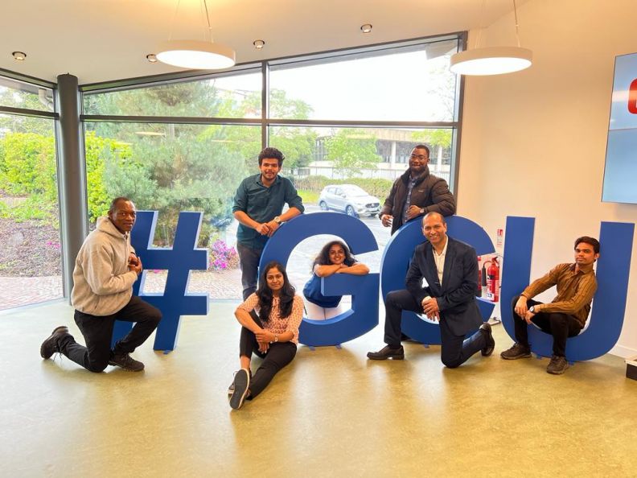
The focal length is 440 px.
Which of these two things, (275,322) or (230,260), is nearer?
(275,322)

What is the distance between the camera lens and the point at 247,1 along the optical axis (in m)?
3.70

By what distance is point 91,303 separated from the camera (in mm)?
3186

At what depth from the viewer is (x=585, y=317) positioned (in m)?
3.52

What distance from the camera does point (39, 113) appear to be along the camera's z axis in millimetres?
4789

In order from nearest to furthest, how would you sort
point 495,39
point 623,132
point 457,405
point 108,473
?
point 108,473, point 457,405, point 623,132, point 495,39

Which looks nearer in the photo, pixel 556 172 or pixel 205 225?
pixel 556 172

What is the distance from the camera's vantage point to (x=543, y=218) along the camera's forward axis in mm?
4473

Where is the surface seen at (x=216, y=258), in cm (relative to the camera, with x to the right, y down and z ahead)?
(-126, 24, 548)

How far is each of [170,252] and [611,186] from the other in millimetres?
3823

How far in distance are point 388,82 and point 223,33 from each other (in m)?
1.97

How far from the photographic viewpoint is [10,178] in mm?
4672

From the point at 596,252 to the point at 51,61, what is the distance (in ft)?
17.2

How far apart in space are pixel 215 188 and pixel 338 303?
7.19 feet

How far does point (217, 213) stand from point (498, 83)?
3.53 meters

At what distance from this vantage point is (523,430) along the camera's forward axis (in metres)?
2.65

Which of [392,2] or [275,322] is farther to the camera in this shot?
[392,2]

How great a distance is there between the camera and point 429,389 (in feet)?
10.4

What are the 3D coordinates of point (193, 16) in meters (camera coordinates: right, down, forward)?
(-1.08, -1.91, 3.80)

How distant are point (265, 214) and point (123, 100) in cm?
256

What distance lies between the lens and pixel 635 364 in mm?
3424

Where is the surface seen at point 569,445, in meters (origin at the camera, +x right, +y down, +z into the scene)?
(1.43, 1.17, 2.51)

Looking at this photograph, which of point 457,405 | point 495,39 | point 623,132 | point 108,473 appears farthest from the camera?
point 495,39
